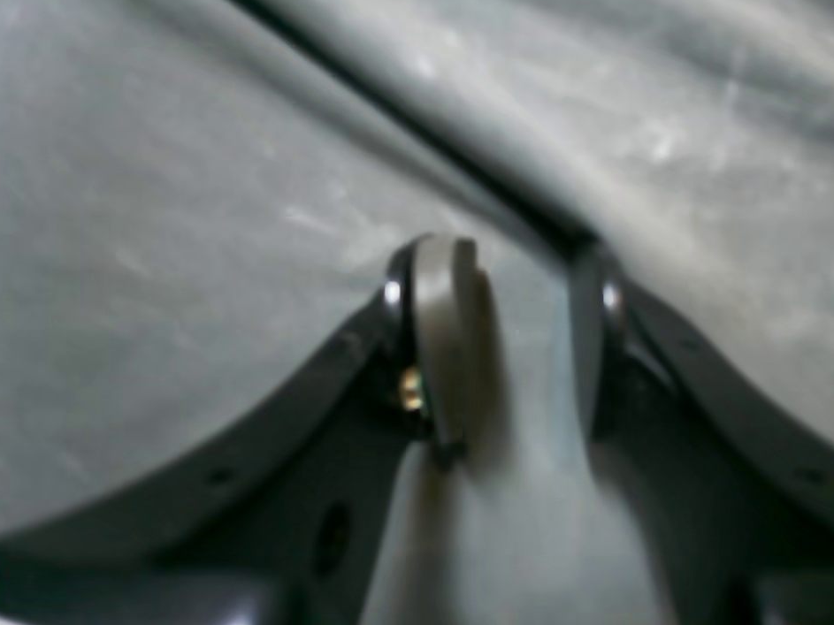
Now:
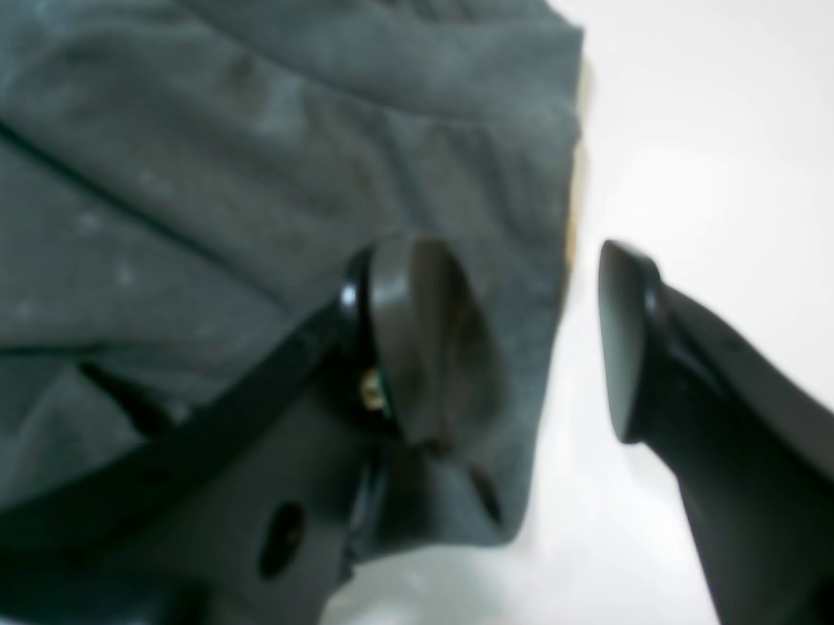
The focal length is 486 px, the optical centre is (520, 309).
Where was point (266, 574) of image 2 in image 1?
on the gripper
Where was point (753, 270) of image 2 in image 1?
out of view
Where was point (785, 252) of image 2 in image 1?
out of view
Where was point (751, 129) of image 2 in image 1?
out of view
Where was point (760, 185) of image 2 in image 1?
out of view
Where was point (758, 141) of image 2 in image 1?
out of view
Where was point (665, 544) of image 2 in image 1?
out of view
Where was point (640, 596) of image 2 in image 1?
out of view
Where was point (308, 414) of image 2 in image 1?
on the gripper
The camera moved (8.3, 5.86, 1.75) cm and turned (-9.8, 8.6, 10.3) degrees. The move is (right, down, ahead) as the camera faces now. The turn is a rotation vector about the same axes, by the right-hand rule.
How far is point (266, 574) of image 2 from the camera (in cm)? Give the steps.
In image 1: it moves with the camera, so can't triangulate
Depth: about 6.5 cm
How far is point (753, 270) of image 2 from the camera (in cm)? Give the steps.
In image 1: out of view, so can't triangulate
Depth: about 14.4 cm
